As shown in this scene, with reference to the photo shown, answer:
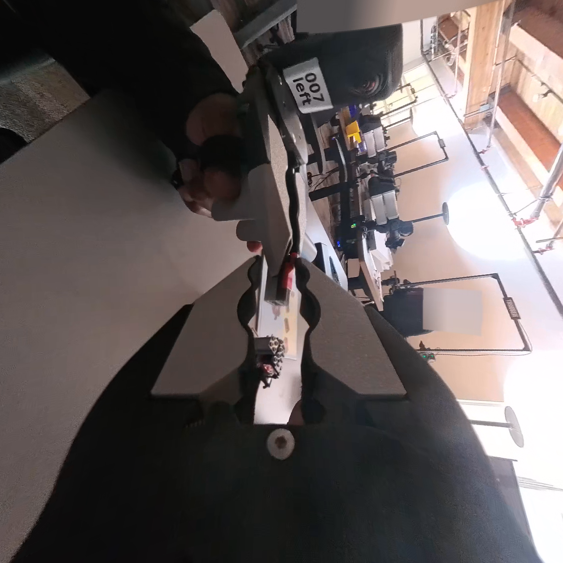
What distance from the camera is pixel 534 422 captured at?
274.5cm

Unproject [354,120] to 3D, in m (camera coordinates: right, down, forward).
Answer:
(0.677, -1.494, 2.194)

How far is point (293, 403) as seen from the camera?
0.385 m

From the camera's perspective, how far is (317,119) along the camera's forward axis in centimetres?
117.1

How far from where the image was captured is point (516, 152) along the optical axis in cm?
421.2

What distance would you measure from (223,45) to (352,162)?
1555 mm

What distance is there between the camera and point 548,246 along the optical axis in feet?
10.669

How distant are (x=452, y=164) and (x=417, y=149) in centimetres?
85.4

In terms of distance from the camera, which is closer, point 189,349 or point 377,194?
point 189,349

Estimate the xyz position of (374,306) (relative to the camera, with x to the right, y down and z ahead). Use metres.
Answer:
(0.705, 0.191, 1.800)

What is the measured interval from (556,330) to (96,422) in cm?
464.9

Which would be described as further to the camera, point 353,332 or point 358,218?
point 358,218

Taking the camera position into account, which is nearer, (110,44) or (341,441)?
(341,441)

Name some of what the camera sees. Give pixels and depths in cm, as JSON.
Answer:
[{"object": "grey brick", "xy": [274, 292], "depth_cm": 14.5}]

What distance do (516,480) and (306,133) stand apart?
149.03 inches

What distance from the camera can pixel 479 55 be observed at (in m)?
4.201

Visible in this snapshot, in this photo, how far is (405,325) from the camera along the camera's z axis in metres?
1.807

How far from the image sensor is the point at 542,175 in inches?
136.41
